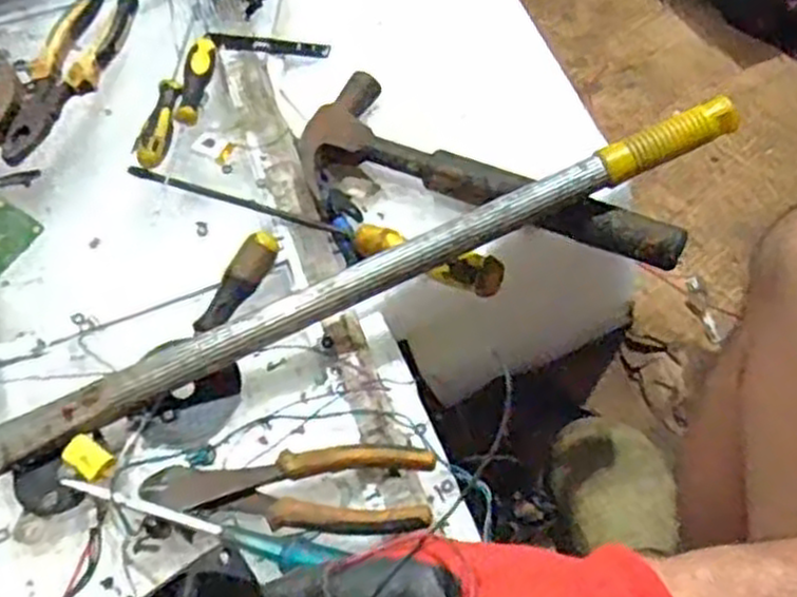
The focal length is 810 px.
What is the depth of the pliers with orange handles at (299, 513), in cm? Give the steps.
Opposite edges: (161, 470), (433, 470)
True size ≈ 16.5 cm
Size in pixels = 433 - 161 = 272 px
Depth = focal length × true size / size in pixels = 810 × 16.5 / 272 = 49.1 cm
